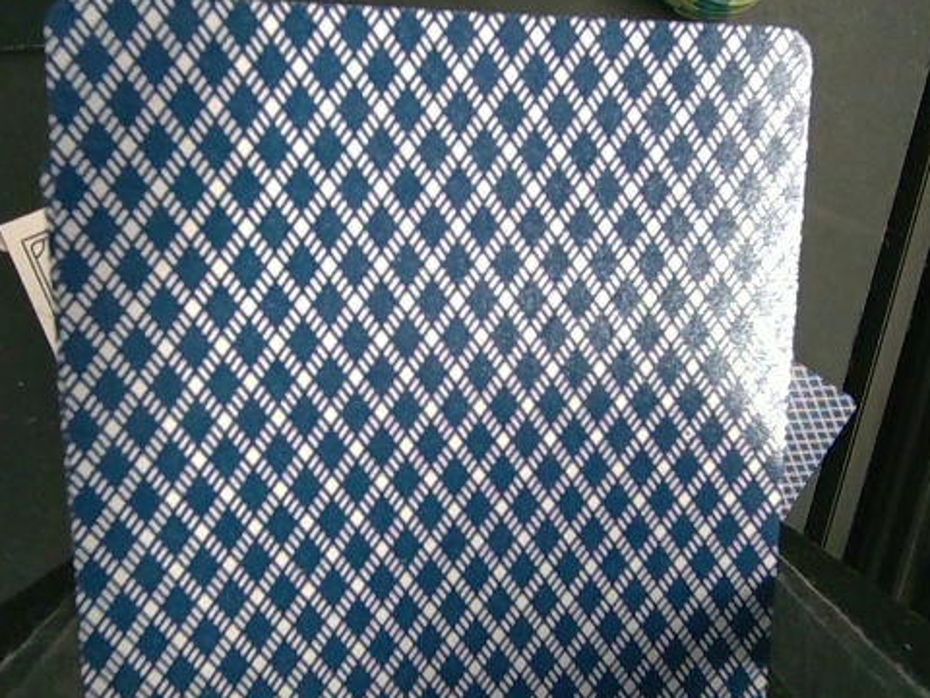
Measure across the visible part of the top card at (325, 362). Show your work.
Actual span ≈ 6.4 cm
Edge pixels: (57, 362), (789, 362)
Apparent span = 789 - 57 = 732 px
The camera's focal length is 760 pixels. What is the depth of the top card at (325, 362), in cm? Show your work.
Depth = focal length * actual span / apparent span = 760 * 6.4 / 732 = 6.6 cm
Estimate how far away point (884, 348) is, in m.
0.26
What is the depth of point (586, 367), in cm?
6.7
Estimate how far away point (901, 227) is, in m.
0.26
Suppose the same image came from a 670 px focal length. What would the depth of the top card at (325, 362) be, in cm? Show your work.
Depth = focal length * actual span / apparent span = 670 * 6.4 / 732 = 5.9 cm
